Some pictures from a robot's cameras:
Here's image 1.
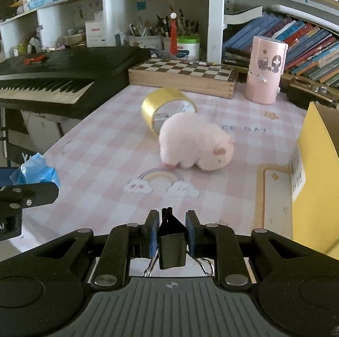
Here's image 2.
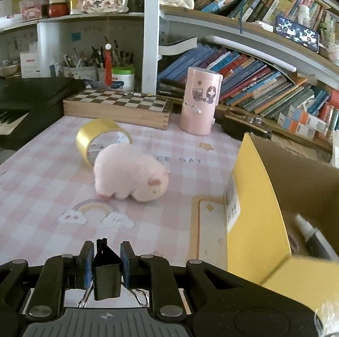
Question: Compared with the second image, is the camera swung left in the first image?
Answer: yes

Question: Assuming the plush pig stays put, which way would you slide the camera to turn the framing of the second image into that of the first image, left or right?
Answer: left

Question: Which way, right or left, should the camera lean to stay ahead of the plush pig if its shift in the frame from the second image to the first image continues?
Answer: right

